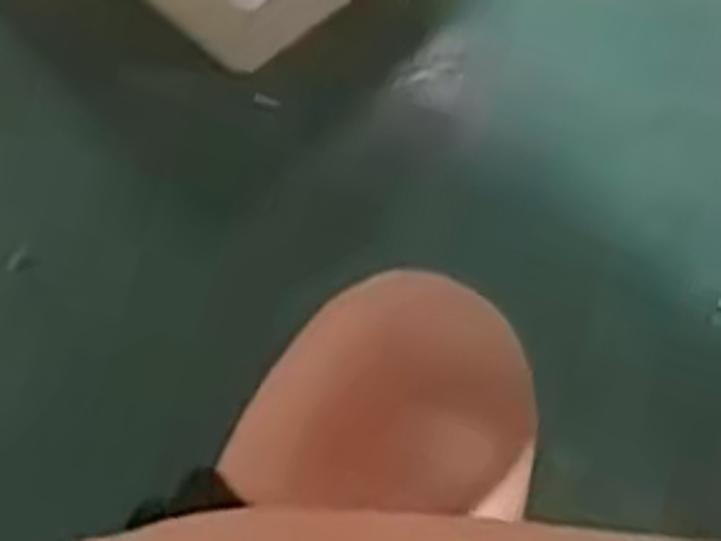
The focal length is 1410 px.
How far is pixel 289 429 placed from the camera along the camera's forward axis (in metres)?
0.485

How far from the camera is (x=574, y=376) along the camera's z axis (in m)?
0.970

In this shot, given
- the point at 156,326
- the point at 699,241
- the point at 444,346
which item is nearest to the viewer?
the point at 444,346

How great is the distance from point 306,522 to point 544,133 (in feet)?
2.732

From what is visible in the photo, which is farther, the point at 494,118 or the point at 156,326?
the point at 494,118

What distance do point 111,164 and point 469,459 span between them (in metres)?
0.551

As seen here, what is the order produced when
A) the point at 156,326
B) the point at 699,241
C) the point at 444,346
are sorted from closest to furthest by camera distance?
the point at 444,346
the point at 156,326
the point at 699,241

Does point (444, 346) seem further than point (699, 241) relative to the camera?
No

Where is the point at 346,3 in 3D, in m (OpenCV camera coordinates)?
(-0.011, -0.222, 1.166)

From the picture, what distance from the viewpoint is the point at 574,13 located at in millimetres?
1184

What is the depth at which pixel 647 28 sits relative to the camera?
1.157 meters

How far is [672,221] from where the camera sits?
1.112 meters

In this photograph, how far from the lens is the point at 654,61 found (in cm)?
114.9

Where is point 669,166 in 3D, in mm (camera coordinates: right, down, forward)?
(241, -82, 1121)

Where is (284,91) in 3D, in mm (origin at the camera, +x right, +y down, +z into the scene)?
(-61, -143, 1121)

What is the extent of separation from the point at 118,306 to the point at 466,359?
512 mm

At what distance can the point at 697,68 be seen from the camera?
44.52 inches

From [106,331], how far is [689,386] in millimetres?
382

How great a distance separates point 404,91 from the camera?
1183mm

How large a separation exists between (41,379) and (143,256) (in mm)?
107

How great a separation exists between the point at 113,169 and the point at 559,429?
349 millimetres

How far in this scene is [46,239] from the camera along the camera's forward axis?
961 mm
